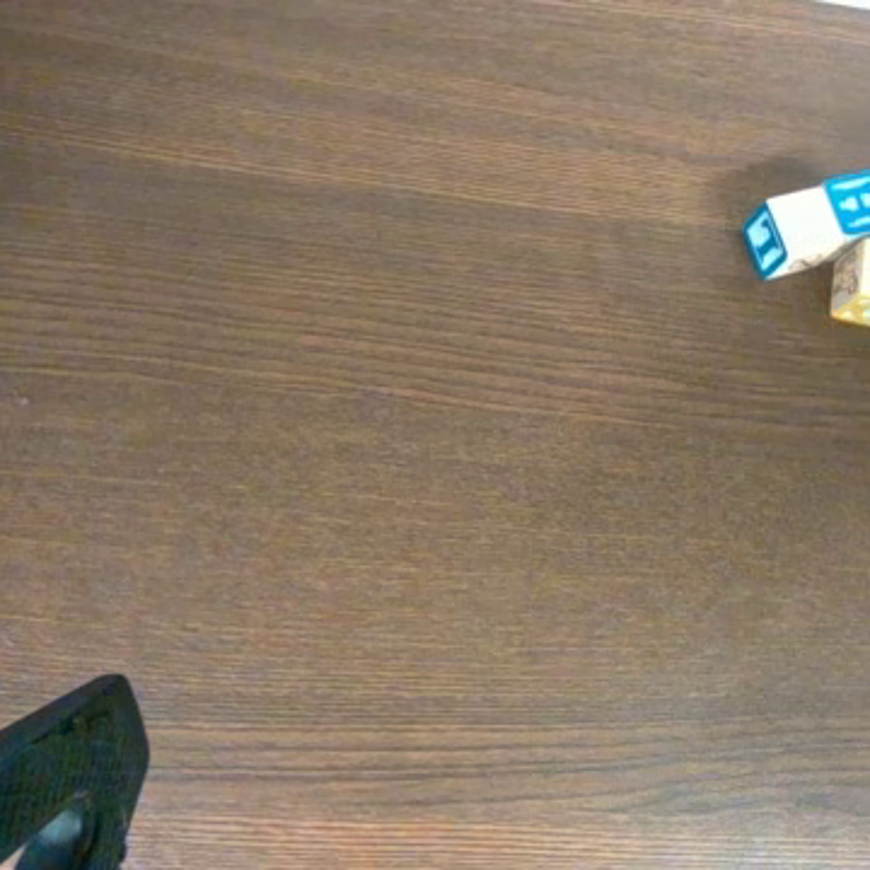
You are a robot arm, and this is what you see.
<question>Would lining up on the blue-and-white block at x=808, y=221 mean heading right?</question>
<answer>Yes</answer>
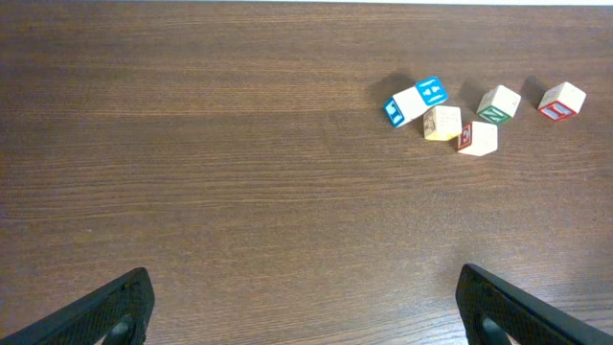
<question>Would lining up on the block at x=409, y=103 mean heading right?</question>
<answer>Yes</answer>
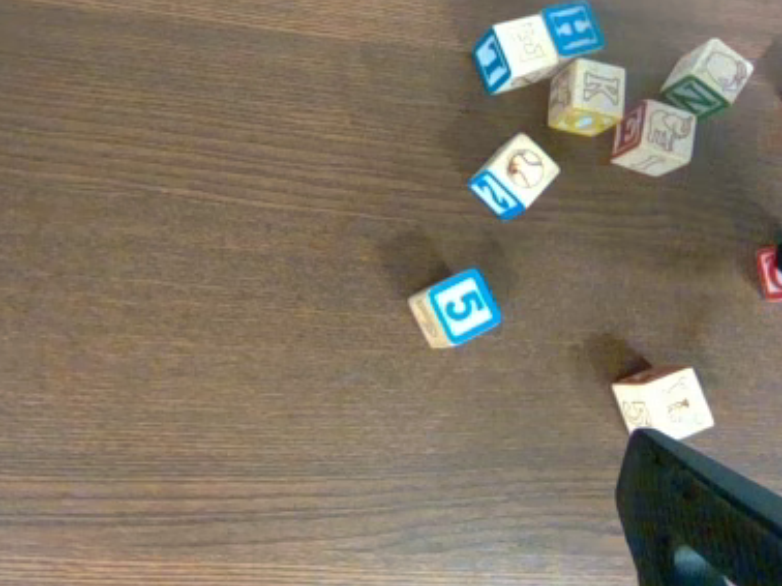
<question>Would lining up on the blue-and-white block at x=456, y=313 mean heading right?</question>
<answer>Yes</answer>
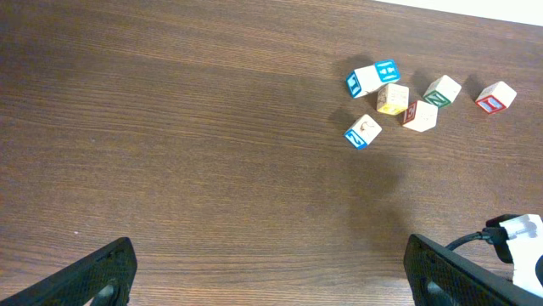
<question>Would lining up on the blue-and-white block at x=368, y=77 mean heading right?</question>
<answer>Yes</answer>
